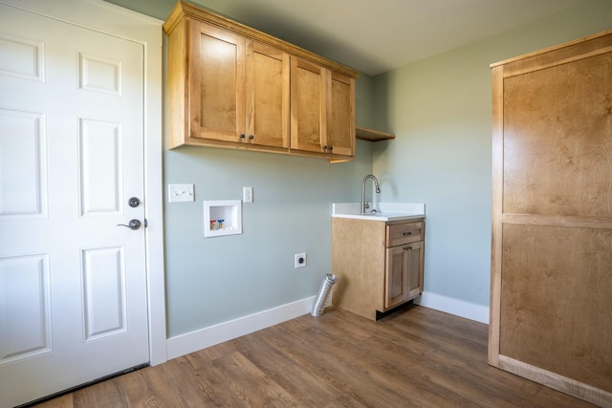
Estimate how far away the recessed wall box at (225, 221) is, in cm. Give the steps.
Edges: (203, 218), (242, 218)
True span ≈ 29.1 cm
Apparent span = 242 - 203 = 39 px
Focal length ≈ 300 px
Distance = focal length * true span / apparent span = 300 * 29.1 / 39 = 223.8 cm
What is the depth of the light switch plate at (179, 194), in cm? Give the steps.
Edges: (167, 193), (194, 193)
True span ≈ 18.2 cm
Apparent span = 194 - 167 = 27 px
Distance = focal length * true span / apparent span = 300 * 18.2 / 27 = 202.2 cm
